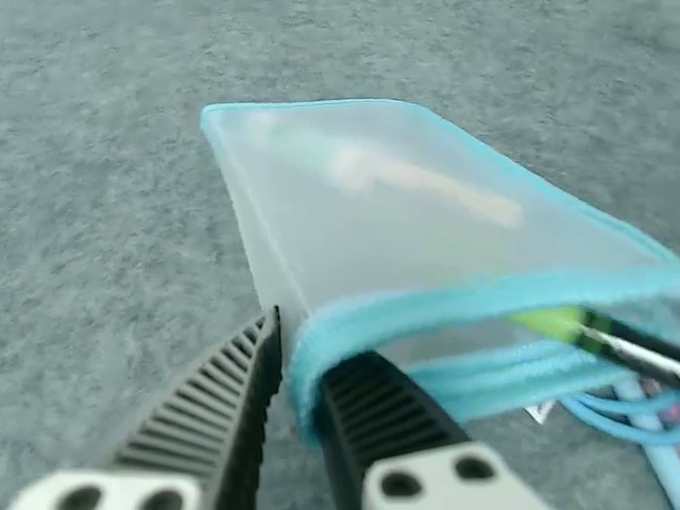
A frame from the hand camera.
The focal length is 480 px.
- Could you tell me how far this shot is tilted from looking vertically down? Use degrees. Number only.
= 35
